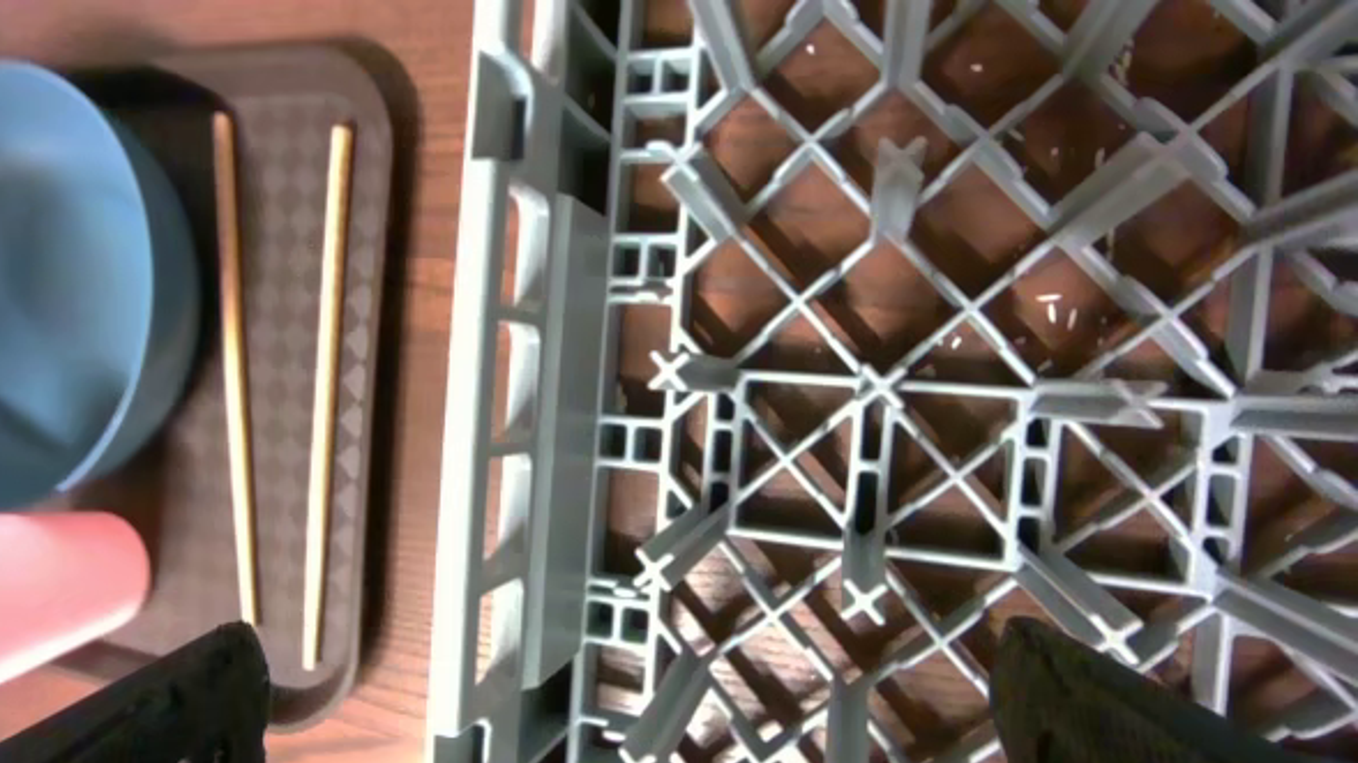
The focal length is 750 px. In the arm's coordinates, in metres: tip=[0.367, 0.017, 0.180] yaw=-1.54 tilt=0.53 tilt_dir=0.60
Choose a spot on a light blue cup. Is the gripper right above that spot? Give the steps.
Light blue cup: pixel (38, 252)
Going straight down, the gripper lands at: (768, 516)
Error right in the picture ≈ -0.376 m
Error up in the picture ≈ 0.120 m
Picture right, in the arm's axes = (cos(yaw), sin(yaw)) = (cos(-1.54), sin(-1.54)) = (0.031, -1.000)
Picture up, in the arm's axes = (-sin(yaw), cos(yaw)) = (1.000, 0.031)
Move = error right × picture right + error up × picture up = -0.376 × (0.031, -1.000) + 0.120 × (1.000, 0.031) = (0.108, 0.380) m
Target = tip + move = (0.367, 0.017) + (0.108, 0.380) = (0.475, 0.397) m
Length of the move = √(0.108² + 0.380²) = 0.395 m
Lined up (within 0.02 m)? 0.395 ≥ 0.02, so no
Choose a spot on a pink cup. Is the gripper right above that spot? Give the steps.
Pink cup: pixel (8, 586)
Going straight down, the gripper lands at: (768, 516)
Error right in the picture ≈ -0.292 m
Error up in the picture ≈ -0.035 m
Picture right, in the arm's axes = (cos(yaw), sin(yaw)) = (cos(-1.54), sin(-1.54)) = (0.031, -1.000)
Picture up, in the arm's axes = (-sin(yaw), cos(yaw)) = (1.000, 0.031)
Move = error right × picture right + error up × picture up = -0.292 × (0.031, -1.000) + (-0.035) × (1.000, 0.031) = (-0.044, 0.291) m
Target = tip + move = (0.367, 0.017) + (-0.044, 0.291) = (0.323, 0.308) m
Length of the move = √((-0.044)² + 0.291²) = 0.294 m
Lined up (within 0.02 m)? 0.294 ≥ 0.02, so no
